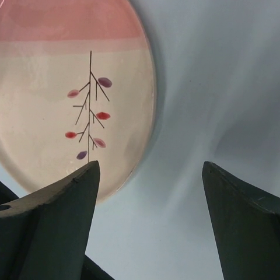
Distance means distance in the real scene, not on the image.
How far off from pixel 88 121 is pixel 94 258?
139 mm

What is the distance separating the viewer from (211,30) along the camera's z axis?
0.149m

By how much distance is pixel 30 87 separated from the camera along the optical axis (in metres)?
0.235

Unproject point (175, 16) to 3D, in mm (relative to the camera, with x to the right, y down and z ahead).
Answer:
(24, -87, 159)

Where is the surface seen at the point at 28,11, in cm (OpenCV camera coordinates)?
(-10.4, -12.0, 21.7)

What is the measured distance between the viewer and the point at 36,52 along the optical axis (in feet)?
0.733

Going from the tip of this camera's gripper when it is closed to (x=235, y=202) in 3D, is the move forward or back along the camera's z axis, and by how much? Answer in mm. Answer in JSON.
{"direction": "back", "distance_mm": 59}

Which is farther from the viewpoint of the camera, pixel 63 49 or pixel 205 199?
pixel 63 49

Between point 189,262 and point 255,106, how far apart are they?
0.131 meters

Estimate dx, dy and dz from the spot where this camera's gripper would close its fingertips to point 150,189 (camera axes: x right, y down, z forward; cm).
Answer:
(0.4, 2.5, 3.8)

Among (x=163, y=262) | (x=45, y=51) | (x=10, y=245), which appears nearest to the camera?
(x=10, y=245)

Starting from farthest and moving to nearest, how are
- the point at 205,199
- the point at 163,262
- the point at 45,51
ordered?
the point at 45,51 → the point at 163,262 → the point at 205,199

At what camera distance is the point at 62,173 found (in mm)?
232

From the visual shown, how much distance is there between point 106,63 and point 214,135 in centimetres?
10.4

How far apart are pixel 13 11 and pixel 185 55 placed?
7.04 inches

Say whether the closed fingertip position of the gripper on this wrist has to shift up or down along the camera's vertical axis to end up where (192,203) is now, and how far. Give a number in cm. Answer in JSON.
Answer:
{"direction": "down", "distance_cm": 3.3}

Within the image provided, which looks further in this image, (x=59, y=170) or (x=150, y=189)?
(x=59, y=170)

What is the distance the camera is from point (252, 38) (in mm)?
139

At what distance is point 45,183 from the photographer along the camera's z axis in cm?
24.7

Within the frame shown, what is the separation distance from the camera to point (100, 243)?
22.5 cm

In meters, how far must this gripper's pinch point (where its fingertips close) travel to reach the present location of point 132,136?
0.045

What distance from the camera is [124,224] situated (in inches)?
8.14

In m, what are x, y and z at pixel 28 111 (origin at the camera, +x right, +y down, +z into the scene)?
(-0.117, -0.030, 0.242)

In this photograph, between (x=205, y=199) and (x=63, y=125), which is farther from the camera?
(x=63, y=125)

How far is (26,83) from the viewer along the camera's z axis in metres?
0.237

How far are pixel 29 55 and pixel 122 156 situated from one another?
0.454ft

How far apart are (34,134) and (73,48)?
0.099 metres
